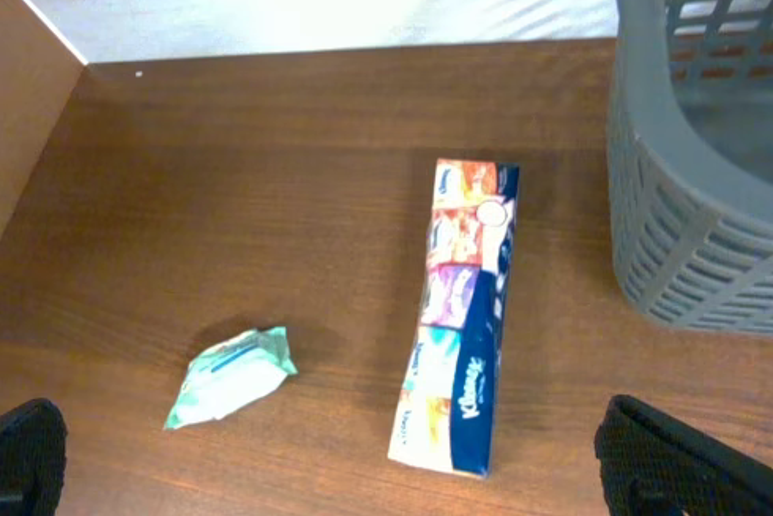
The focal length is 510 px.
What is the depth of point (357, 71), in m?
0.629
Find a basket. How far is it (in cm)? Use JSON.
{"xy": [734, 89], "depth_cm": 44.4}
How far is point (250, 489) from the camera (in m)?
0.454
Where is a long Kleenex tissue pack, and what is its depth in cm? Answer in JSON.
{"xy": [442, 426], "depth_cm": 38.3}
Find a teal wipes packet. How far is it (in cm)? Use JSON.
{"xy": [243, 368], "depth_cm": 45.0}
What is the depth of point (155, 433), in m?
0.499
